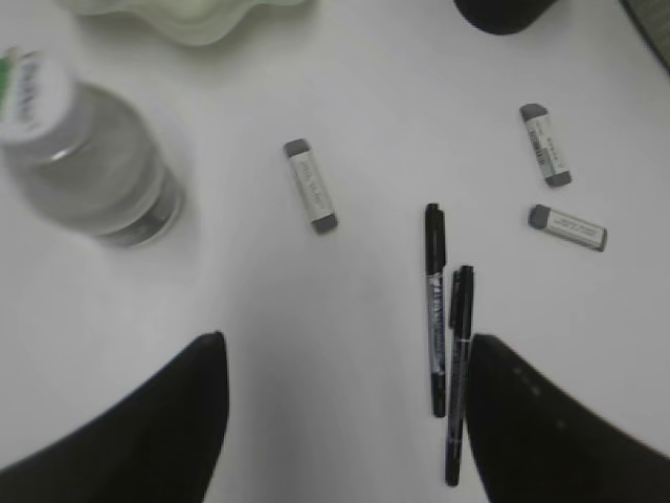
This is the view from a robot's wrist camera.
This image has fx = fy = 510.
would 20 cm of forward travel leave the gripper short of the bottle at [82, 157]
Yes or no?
No.
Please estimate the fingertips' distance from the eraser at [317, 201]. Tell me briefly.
About 22.4 cm.
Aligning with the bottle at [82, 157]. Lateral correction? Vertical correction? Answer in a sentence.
Move the gripper 10.0 cm to the left and 3.2 cm up.
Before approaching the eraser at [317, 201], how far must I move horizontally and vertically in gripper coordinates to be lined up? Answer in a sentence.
Aligning the claw with the eraser at [317, 201] in the gripper frame takes 1.6 cm to the left and 2.5 cm down.
